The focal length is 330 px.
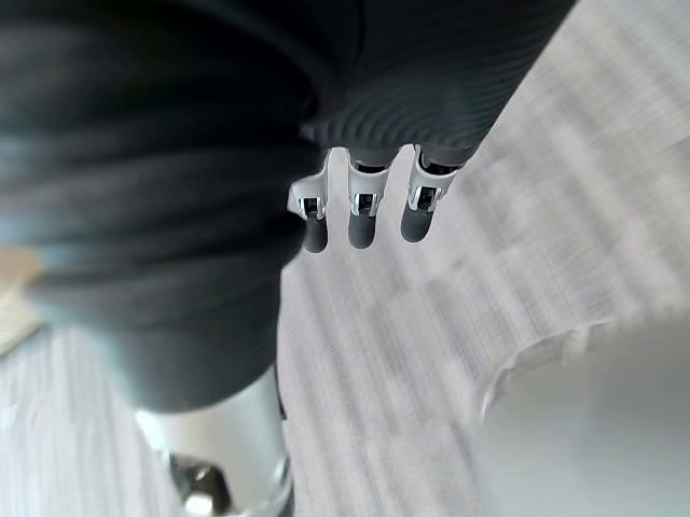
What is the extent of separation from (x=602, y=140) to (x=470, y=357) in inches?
15.46

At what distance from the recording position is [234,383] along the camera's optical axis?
6.7 centimetres

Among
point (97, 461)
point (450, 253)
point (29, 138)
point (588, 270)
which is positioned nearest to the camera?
point (29, 138)

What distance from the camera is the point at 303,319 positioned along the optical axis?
0.715 meters

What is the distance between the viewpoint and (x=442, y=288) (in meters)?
0.580

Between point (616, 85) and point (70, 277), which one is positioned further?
point (616, 85)

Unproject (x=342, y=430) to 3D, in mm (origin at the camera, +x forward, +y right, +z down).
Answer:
(643, 10, 314)

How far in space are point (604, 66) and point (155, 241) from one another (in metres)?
0.716

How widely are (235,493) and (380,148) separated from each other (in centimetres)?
9.7

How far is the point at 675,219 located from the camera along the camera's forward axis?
445 mm

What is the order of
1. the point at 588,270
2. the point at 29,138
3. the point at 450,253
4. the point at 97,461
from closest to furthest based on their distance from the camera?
the point at 29,138 < the point at 588,270 < the point at 450,253 < the point at 97,461

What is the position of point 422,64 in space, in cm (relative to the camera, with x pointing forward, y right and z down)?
(6.5, 1.7, -4.1)

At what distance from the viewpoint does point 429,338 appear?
58.1cm

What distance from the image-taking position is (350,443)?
0.631 metres

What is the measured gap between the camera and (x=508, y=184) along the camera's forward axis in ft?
1.804

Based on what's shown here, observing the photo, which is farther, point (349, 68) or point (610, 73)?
point (610, 73)

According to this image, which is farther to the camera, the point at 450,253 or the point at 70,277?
the point at 450,253

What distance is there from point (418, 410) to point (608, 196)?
1.482 ft

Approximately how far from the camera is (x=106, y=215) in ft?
0.161

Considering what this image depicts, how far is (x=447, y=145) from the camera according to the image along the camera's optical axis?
94mm

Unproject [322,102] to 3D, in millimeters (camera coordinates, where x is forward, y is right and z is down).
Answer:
(64, -3, -33)

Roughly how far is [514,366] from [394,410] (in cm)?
22.1

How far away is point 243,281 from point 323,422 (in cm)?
67.5
